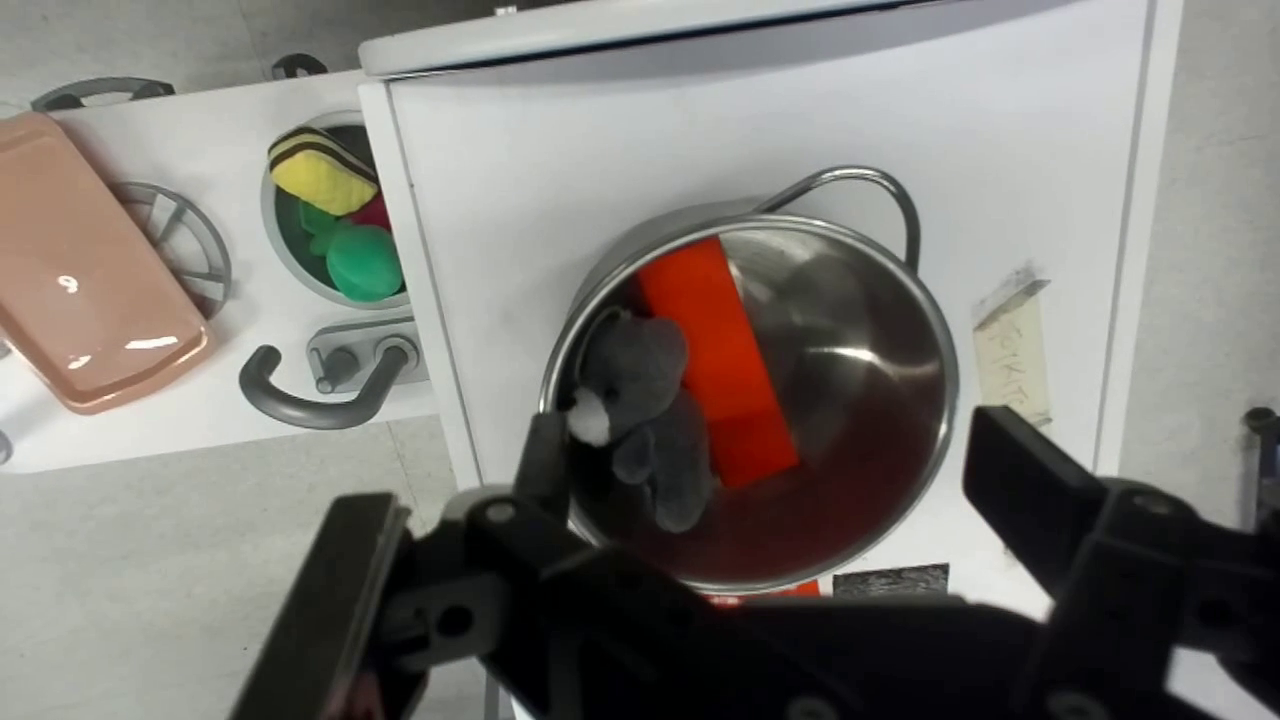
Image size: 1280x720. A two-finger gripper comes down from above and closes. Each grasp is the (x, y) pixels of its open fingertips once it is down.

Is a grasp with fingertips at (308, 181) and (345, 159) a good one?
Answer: No

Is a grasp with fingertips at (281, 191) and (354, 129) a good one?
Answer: Yes

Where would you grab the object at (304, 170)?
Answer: [[280, 196], [374, 144]]

